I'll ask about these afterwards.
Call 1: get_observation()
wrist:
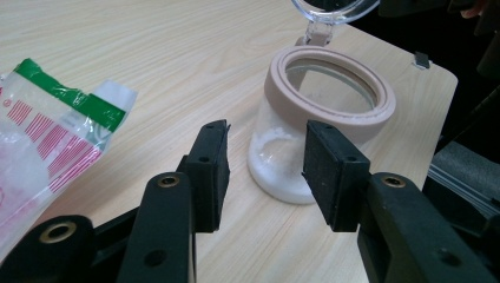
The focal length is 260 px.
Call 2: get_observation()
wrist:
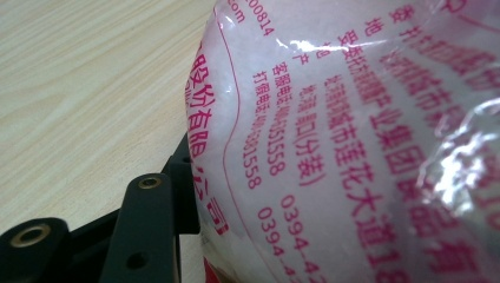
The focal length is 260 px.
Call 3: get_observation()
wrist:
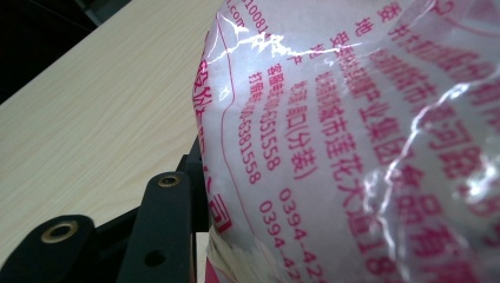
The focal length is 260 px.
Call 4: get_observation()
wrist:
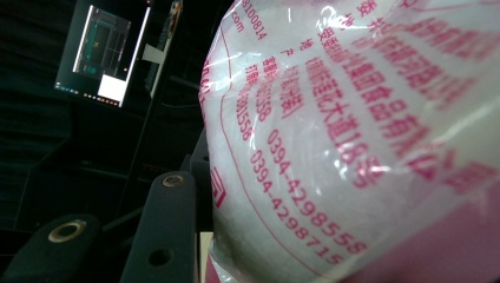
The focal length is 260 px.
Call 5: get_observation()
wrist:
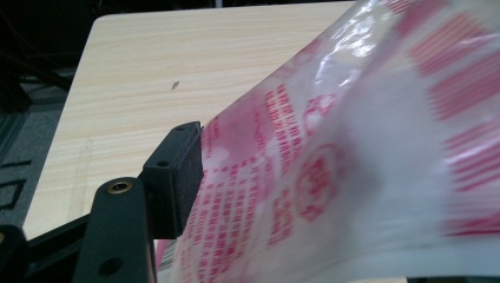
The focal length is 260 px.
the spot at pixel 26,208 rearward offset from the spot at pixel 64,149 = 67.2 centimetres.
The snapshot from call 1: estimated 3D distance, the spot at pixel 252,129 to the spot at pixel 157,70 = 12.9 centimetres.
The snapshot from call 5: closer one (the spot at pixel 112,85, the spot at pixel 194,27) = The spot at pixel 112,85.
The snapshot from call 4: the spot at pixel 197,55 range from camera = 168.3 centimetres.
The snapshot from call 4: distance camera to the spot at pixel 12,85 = 154.2 centimetres.
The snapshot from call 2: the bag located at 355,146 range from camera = 4.8 centimetres.
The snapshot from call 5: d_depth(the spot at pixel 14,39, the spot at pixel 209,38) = 72.9 centimetres.
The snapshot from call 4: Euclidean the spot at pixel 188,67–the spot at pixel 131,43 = 35.2 centimetres.
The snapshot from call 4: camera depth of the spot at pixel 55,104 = 162.2 centimetres.
